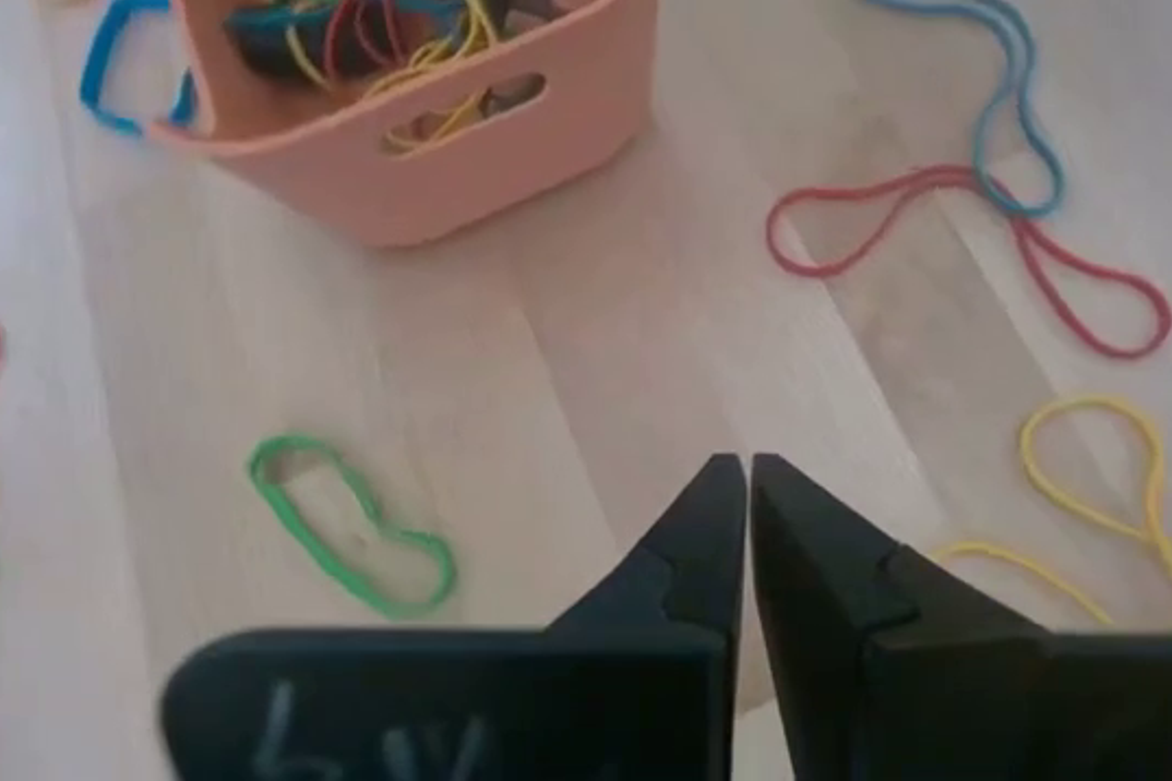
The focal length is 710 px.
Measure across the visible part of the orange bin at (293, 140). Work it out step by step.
Physical size ≈ 13.0 cm
Opposite edges: (199, 121), (647, 121)
Size in the image = 647 - 199 = 448 px
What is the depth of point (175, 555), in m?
0.217
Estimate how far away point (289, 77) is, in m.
0.245
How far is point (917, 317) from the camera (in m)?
0.226
